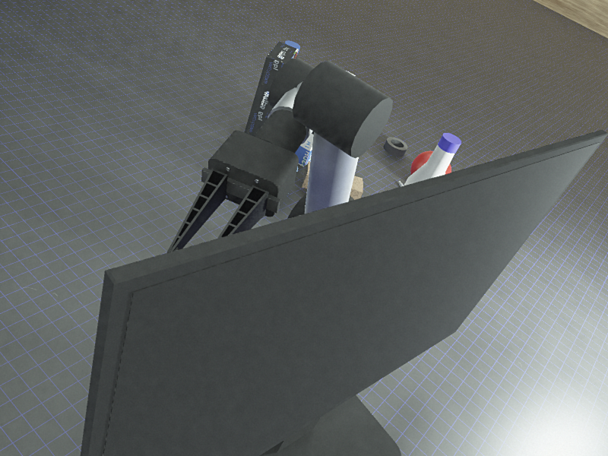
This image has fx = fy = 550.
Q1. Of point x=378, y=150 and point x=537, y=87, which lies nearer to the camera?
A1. Point x=378, y=150.

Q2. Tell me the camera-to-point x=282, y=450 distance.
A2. 0.599 m.

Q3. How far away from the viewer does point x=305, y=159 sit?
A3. 1.057 m.

